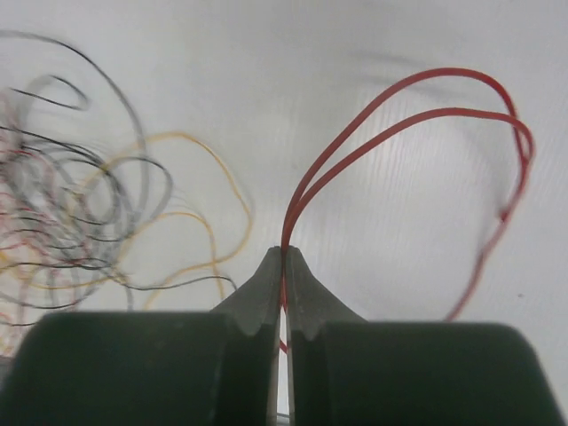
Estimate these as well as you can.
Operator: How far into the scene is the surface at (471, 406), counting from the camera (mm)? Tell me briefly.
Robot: From the lens, the surface at (471, 406) is about 29 mm away.
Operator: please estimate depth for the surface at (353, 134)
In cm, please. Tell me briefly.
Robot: Along the camera's viewing axis, the surface at (353, 134) is 26.2 cm out.
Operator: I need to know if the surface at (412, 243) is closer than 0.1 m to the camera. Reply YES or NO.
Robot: NO
